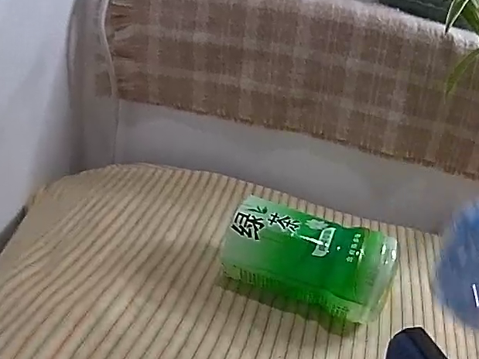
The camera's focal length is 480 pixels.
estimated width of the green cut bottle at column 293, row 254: 59 mm
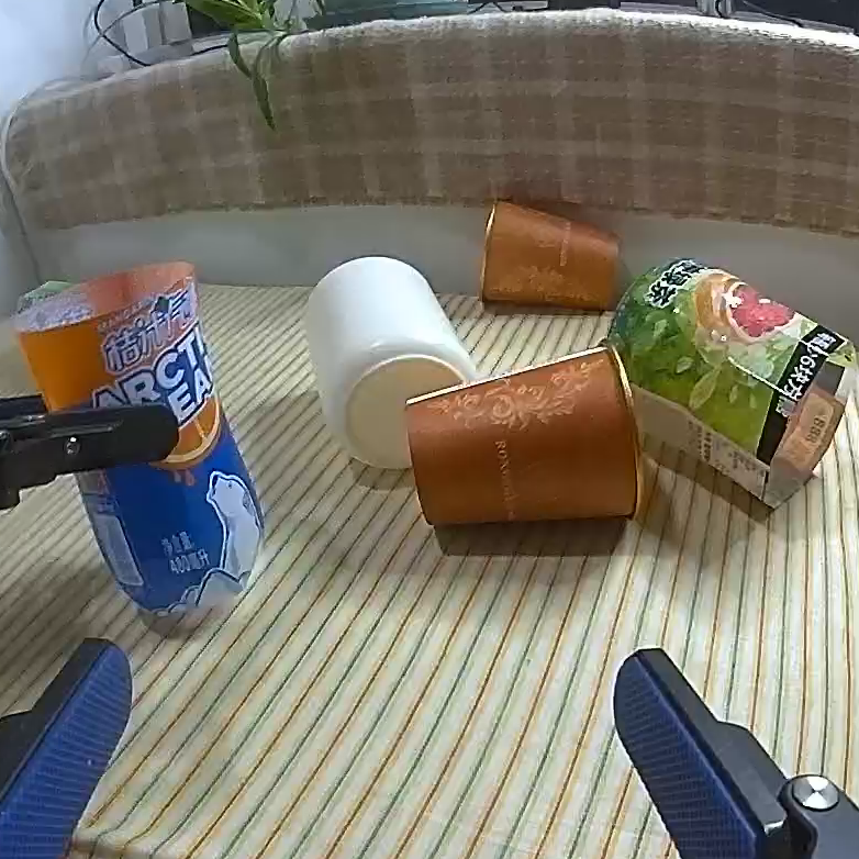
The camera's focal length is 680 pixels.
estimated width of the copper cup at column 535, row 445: 56 mm
